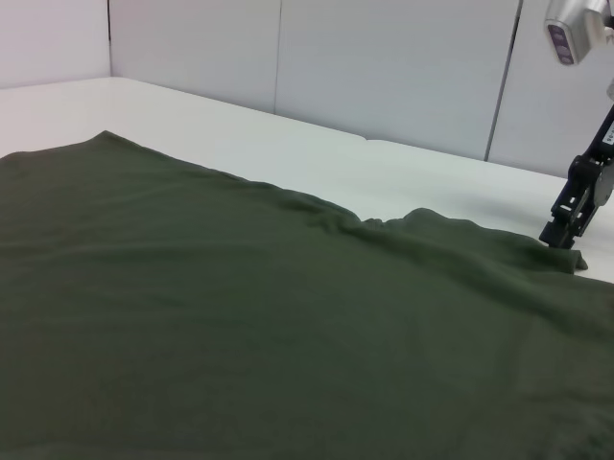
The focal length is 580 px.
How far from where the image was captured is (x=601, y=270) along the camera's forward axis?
0.546 m

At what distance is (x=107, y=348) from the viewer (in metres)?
0.376

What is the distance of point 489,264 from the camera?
1.685 feet

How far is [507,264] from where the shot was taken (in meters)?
0.533

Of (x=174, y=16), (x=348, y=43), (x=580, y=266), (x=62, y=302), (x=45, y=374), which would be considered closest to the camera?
(x=45, y=374)

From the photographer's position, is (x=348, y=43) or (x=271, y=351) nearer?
(x=271, y=351)

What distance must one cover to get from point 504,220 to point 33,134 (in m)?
0.604

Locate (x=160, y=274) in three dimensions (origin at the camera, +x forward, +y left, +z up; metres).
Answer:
(0.469, 0.112, -0.032)

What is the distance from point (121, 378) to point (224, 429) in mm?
76

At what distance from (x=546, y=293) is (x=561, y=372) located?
0.334 feet

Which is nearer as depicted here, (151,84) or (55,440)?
(55,440)

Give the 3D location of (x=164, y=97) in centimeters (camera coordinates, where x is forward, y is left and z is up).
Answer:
(106.0, 24.5, 24.8)

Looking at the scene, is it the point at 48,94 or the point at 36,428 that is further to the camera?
the point at 48,94

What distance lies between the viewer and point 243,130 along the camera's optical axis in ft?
2.983

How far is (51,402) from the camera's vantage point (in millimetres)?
327

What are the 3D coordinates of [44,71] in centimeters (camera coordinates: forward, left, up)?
(104.6, 45.3, 29.0)

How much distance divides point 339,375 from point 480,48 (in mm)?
621

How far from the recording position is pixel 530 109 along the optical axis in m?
0.821

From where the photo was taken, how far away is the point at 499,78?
2.716 ft

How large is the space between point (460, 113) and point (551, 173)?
0.154 metres

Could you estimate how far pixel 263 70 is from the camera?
3.345ft

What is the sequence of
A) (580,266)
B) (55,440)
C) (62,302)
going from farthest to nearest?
(580,266), (62,302), (55,440)

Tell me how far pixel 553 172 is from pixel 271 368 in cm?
62.1
